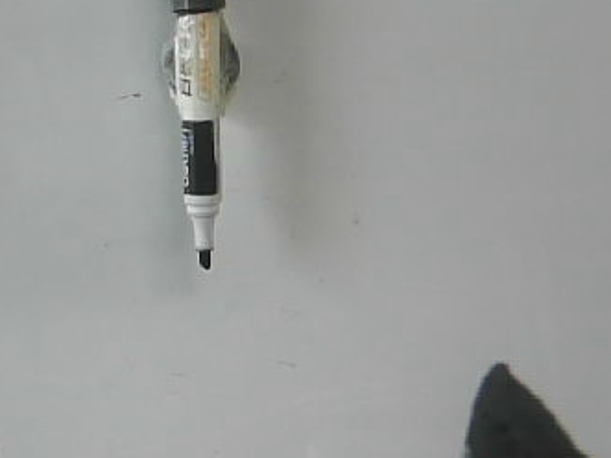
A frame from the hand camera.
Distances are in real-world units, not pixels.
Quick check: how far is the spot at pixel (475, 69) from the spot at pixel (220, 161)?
distance from the spot at pixel (475, 69) to the spot at pixel (220, 161) is roughly 10.7 cm
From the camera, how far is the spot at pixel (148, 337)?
The spot at pixel (148, 337) lies at roughly 38.2 cm from the camera.
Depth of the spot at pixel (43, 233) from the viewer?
The camera is separated from the spot at pixel (43, 233) by 36.7 cm.
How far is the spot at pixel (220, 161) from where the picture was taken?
The distance between the camera and the spot at pixel (220, 161) comes out to 36.6 cm.
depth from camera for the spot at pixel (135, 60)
Along the camera's viewing axis, the spot at pixel (135, 60) is 35.4 cm out.
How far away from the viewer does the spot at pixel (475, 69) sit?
The estimated depth of the spot at pixel (475, 69) from the camera is 36.6 cm.
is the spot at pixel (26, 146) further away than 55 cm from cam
No.
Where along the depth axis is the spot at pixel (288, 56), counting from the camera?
Along the camera's viewing axis, the spot at pixel (288, 56) is 35.8 cm out.
